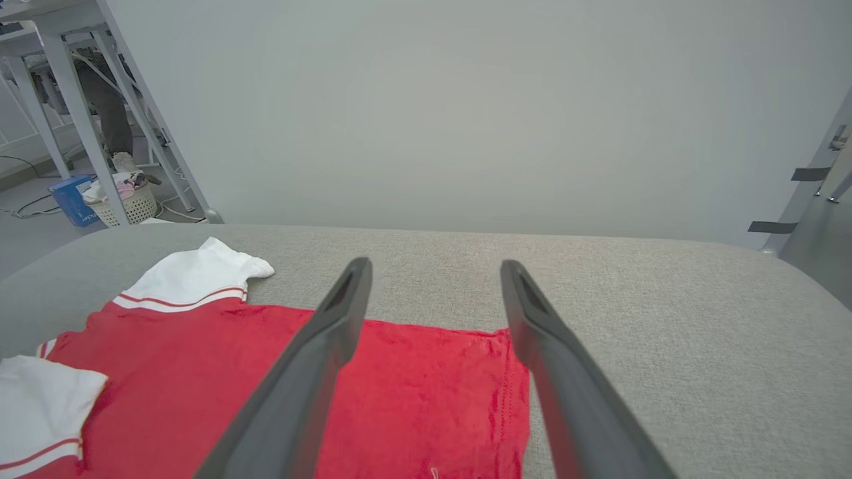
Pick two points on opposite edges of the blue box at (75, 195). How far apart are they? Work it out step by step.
Physical span ≈ 23.0 cm
Edge pixels: (68, 178), (88, 225)
Span in the image = √((88 − 68)² + (225 − 178)²) = 51 px
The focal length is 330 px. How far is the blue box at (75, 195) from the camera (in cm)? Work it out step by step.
Distance = focal length × physical span ÷ span in the image = 330 × 23.0 ÷ 51 = 148.8 cm
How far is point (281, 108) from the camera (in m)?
0.616
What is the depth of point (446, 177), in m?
0.601
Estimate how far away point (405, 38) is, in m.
0.488
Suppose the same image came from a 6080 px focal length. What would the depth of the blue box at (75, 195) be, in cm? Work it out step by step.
Distance = focal length × physical span ÷ span in the image = 6080 × 23.0 ÷ 51 = 2742.0 cm
